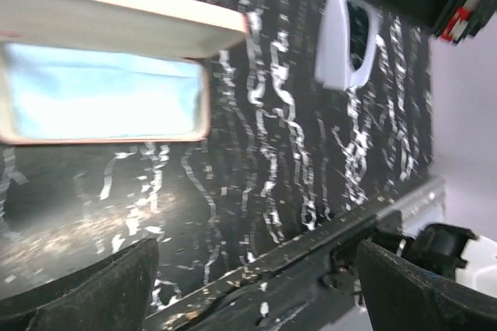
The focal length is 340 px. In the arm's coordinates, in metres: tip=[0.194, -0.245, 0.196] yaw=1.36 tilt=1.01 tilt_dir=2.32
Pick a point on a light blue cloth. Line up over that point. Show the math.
Light blue cloth: pixel (69, 94)
Where the gripper would land: (111, 209)
Error right in the image ≈ -0.030 m
Error up in the image ≈ 0.087 m
Image right, in the arm's axes = (cos(yaw), sin(yaw)) = (cos(1.36), sin(1.36)) = (0.209, 0.978)
Image up, in the arm's axes = (-sin(yaw), cos(yaw)) = (-0.978, 0.209)
Move = error right × image right + error up × image up = -0.030 × (0.209, 0.978) + 0.087 × (-0.978, 0.209) = (-0.091, -0.011) m
Goal = tip + move = (0.194, -0.245) + (-0.091, -0.011) = (0.103, -0.256) m
Length of the move = √((-0.091)² + (-0.011)²) = 0.092 m
Lined up already (within 0.02 m)? 0.092 ≥ 0.02, so no
